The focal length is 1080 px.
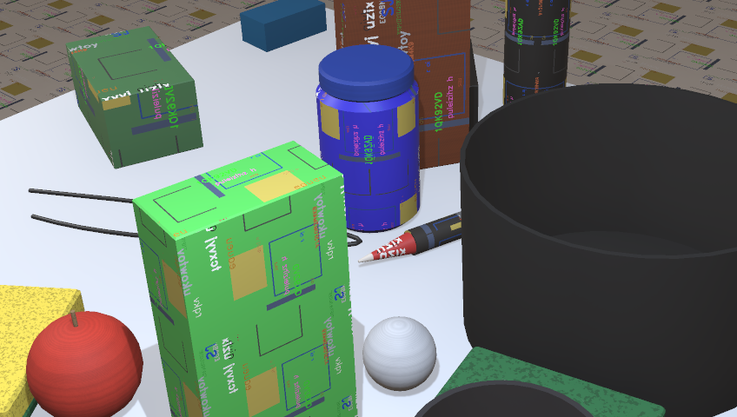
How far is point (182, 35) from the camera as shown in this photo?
297.9cm

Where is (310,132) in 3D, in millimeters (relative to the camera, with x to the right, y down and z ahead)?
(-48, -64, 905)

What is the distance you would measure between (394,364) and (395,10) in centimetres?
28.3

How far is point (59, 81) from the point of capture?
108.44 inches

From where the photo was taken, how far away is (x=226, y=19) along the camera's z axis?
3.063 meters

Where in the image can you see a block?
(282, 23)

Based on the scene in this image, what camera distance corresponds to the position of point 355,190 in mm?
748

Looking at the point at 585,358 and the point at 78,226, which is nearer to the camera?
the point at 585,358

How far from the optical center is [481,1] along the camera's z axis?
3.104 meters

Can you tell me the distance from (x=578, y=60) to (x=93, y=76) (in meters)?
2.030

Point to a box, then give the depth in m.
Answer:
(135, 96), 0.843 m

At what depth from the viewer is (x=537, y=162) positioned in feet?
2.351

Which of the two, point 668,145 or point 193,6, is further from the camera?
point 193,6

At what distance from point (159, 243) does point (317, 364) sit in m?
0.110

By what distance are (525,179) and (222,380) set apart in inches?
11.80

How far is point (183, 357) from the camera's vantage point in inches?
19.23

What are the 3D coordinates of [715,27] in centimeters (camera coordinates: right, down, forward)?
(92.6, -48.3, 288.0)

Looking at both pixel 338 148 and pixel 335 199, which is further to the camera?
pixel 338 148

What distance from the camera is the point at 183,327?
18.64 inches
